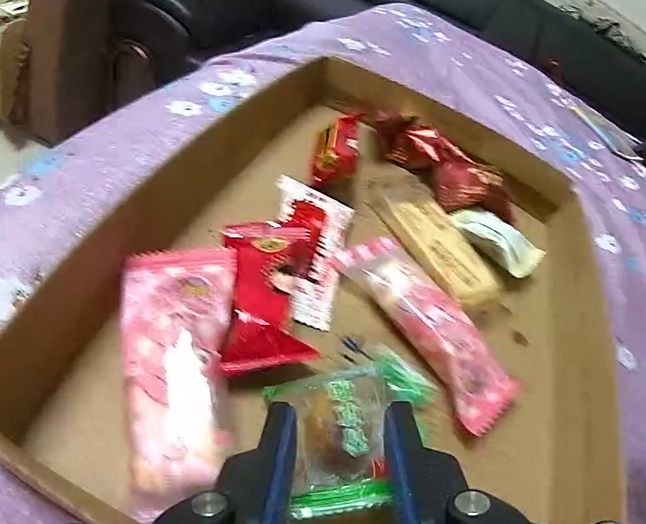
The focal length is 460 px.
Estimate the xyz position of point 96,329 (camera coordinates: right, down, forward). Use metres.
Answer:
(-0.080, 0.023, 0.147)

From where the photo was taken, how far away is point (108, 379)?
5.44 inches

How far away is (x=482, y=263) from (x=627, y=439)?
0.131m

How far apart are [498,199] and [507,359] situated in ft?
0.361

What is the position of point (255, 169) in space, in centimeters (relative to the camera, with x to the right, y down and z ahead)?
(-3.6, -5.0, 24.0)

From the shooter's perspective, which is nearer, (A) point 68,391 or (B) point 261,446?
(B) point 261,446

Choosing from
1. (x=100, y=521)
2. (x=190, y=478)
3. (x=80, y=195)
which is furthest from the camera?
(x=80, y=195)

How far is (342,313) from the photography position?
0.617 feet

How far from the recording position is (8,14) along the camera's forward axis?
102.3 centimetres

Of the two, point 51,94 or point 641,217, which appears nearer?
point 641,217

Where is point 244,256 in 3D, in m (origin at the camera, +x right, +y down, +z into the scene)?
(-0.029, -0.002, 0.169)

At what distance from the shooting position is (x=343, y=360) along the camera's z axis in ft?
0.567

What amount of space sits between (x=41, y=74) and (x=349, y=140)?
1292 millimetres

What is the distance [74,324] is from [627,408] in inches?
10.93

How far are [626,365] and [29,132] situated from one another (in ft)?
5.332

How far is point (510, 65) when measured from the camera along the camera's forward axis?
62.8 cm

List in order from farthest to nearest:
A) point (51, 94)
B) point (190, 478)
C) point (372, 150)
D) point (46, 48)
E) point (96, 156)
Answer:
1. point (51, 94)
2. point (46, 48)
3. point (372, 150)
4. point (96, 156)
5. point (190, 478)

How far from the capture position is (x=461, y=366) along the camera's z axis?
0.552 feet

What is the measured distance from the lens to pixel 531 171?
0.969 feet

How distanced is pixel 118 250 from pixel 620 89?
1.687 meters

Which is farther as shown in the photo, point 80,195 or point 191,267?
point 80,195

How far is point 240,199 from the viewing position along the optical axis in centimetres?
21.9

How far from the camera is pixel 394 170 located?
28.1 centimetres
